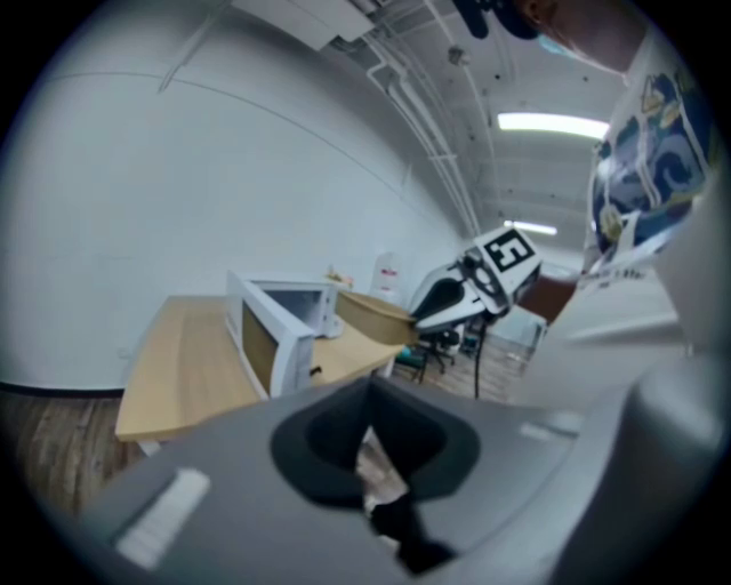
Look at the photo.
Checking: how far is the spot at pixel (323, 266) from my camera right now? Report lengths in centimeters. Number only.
158.4

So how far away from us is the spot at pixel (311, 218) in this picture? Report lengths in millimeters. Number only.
1346

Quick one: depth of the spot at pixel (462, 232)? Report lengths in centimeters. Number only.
565.1

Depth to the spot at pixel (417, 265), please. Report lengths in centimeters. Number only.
319.5

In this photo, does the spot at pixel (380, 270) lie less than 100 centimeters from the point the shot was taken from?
No

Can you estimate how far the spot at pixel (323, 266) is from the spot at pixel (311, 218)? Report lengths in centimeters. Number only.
45.2

